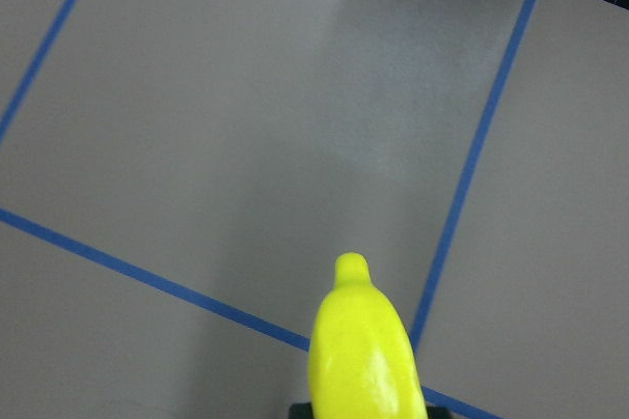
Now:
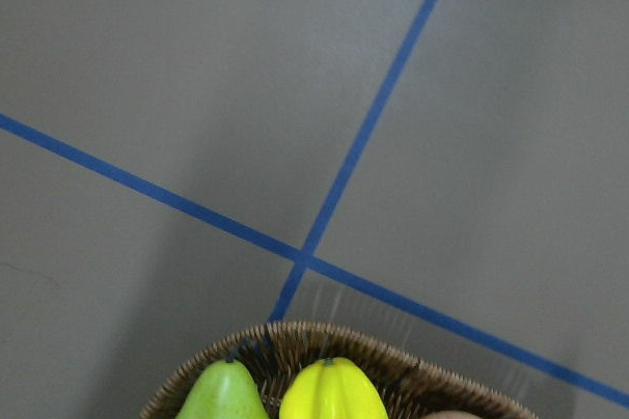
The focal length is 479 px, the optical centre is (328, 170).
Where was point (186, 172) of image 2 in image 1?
hidden
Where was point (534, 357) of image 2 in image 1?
out of view
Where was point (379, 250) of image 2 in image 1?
[502, 397]
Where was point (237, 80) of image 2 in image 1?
[363, 242]
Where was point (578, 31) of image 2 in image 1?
out of view
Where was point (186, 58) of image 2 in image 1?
[317, 224]
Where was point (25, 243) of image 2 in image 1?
[187, 399]
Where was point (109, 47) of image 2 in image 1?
[250, 216]
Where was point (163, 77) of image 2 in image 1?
[299, 242]
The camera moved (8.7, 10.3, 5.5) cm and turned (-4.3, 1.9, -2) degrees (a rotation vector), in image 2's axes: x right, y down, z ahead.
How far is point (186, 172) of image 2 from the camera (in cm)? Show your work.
Match in image 1: hidden, so can't triangulate
Depth ≈ 36.3 cm
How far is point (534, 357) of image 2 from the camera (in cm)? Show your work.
Match in image 1: out of view, so can't triangulate
Depth ≈ 35.2 cm
